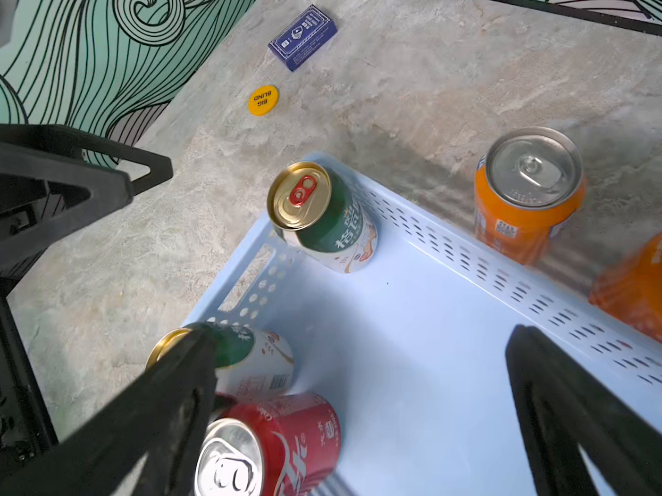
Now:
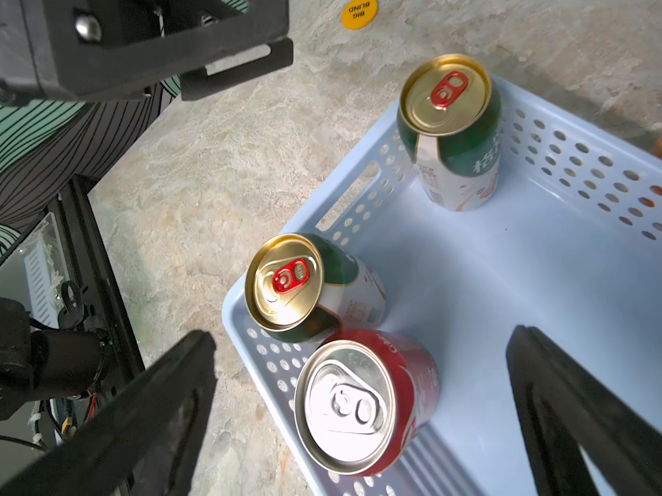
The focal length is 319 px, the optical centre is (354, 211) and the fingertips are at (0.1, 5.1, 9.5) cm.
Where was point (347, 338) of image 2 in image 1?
[228, 415]
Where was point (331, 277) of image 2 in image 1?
[219, 361]
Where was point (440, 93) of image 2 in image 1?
[296, 194]
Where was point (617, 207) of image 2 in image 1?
[455, 258]
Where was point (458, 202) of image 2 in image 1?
[342, 267]
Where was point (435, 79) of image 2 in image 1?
[293, 182]
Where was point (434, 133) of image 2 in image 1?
[294, 227]
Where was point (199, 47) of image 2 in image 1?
[52, 233]
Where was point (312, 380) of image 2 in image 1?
[201, 460]
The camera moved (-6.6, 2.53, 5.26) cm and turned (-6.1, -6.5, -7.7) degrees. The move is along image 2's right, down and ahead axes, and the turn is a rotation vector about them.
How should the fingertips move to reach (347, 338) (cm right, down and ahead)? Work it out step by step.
Match in image 1: (228, 415)
Lens distortion: small
With the camera's turn undone = (228, 415) rotated by (6.1, 6.5, 7.7) degrees = (253, 349)
Disparity in x = 253 - 347 = -94 px
Pixels from centre = 253 - 354 = -101 px
Depth = (focal length * move right - pixels from centre * move ahead) / disparity = (319 * (-6.6) - (-101) * 5.26) / (-94) = (-2105.4 - (-531.26)) / (-94) = -1574.14 / (-94) = 16.7 cm
Right of the camera: about -0.4 cm
Down from the camera: about 6.2 cm
Offset = (right, down, depth) - fingertips = (-0.4, 6.2, 16.7) - (0.1, 5.1, 9.5) = (-0.5, 1.1, 7.2) cm
Would closing now pinch that exact spot? no
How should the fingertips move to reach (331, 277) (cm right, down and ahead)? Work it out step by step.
Match in image 1: (219, 361)
Lens distortion: small
With the camera's turn undone = (219, 361) rotated by (6.1, 6.5, 7.7) degrees = (249, 301)
Disparity in x = 249 - 331 = -82 px
Pixels from centre = 249 - 354 = -105 px
Depth = (focal length * move right - pixels from centre * move ahead) / disparity = (319 * (-6.6) - (-105) * 5.26) / (-82) = (-2105.4 - (-552.3)) / (-82) = -1553.1 / (-82) = 18.9 cm
Right of the camera: about -1.4 cm
Down from the camera: about 3.7 cm
Offset = (right, down, depth) - fingertips = (-1.4, 3.7, 18.9) - (0.1, 5.1, 9.5) = (-1.5, -1.4, 9.4) cm
Would closing now pinch that exact spot? no
